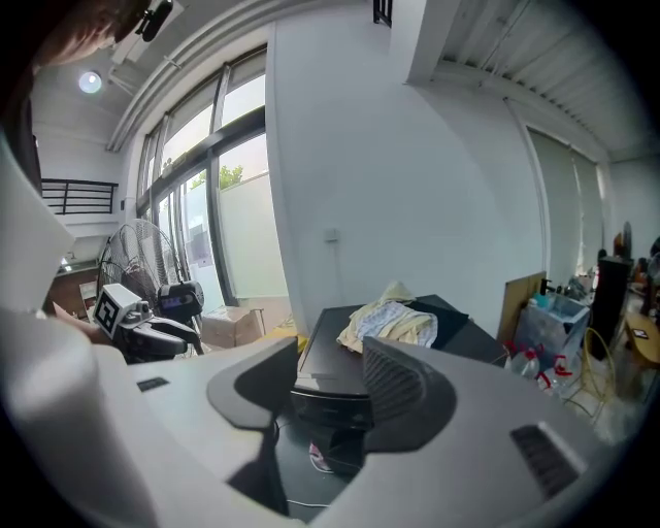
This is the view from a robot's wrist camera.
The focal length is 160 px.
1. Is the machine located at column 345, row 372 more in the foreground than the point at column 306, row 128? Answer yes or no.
yes
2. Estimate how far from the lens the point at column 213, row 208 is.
147.1 centimeters
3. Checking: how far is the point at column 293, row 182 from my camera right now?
100.4 centimeters
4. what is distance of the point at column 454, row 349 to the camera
33.8 centimeters
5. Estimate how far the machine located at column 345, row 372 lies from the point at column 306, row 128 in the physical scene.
140.9 centimeters
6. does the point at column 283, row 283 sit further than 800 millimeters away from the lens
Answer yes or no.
yes
